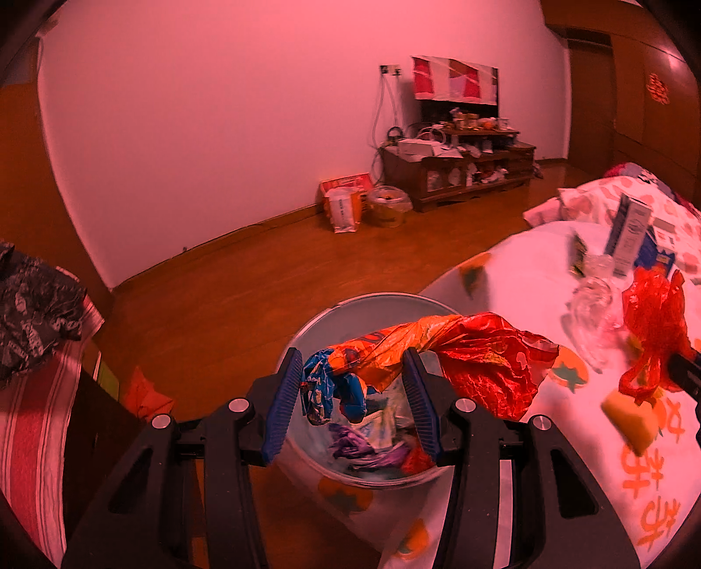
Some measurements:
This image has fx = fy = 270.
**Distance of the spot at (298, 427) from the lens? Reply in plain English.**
9.7 inches.

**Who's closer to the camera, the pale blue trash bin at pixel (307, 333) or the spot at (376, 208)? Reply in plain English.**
Looks like the pale blue trash bin at pixel (307, 333).

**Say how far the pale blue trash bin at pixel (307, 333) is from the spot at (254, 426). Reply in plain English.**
That's roughly 9.3 inches.

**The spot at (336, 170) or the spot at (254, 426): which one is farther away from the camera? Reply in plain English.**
The more distant is the spot at (336, 170).

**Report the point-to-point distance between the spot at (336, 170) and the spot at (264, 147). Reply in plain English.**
That's roughly 21.9 inches.

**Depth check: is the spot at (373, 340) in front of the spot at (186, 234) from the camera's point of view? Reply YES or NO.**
YES.

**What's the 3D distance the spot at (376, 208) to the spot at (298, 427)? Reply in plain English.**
The distance is about 59.6 inches.

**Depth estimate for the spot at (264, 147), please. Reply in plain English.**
Roughly 61.2 inches from the viewpoint.

